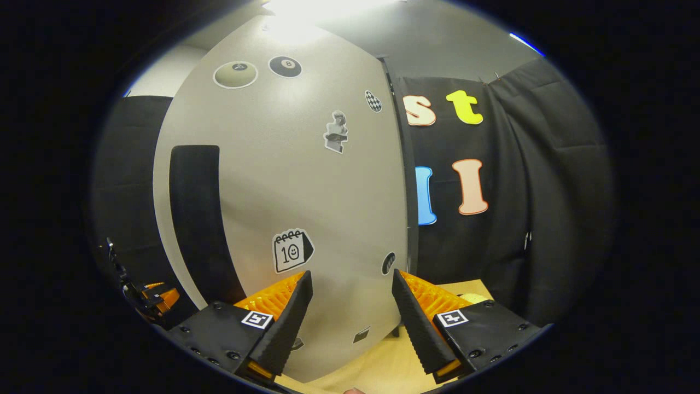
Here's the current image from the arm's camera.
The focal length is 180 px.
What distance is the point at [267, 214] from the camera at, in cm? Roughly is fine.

That's 14 cm.

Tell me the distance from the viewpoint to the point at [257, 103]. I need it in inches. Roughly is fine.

Its depth is about 5 in.

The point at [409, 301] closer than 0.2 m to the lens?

yes

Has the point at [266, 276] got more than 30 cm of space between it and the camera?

no

